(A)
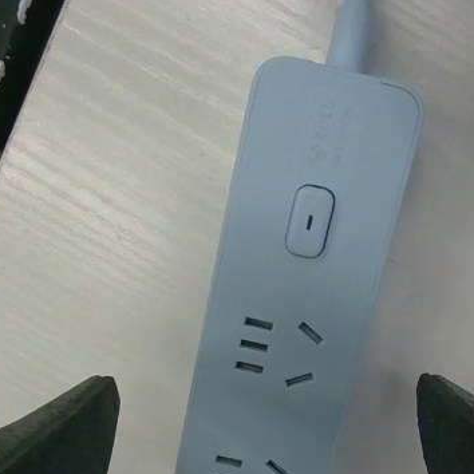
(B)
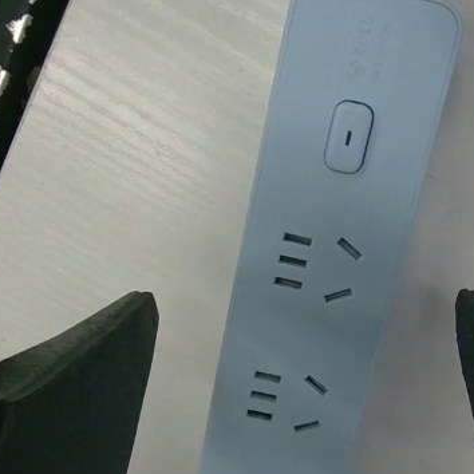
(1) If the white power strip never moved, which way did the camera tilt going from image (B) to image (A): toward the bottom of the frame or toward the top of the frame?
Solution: Toward the top of the frame
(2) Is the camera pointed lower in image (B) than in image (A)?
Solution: Yes
